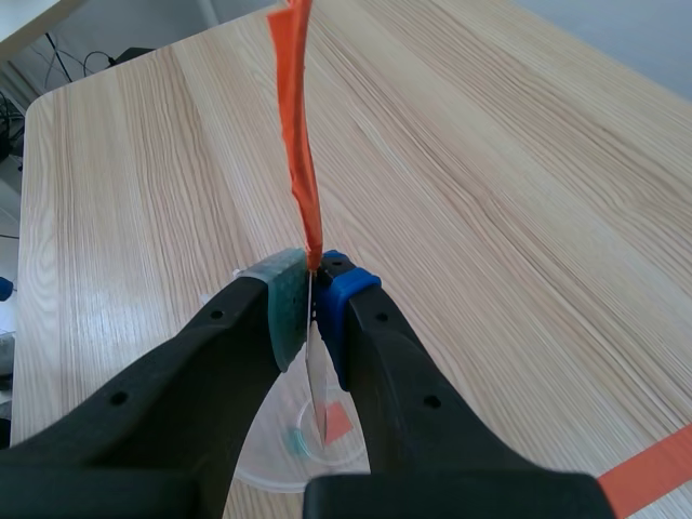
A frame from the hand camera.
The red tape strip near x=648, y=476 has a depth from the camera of 225 mm.
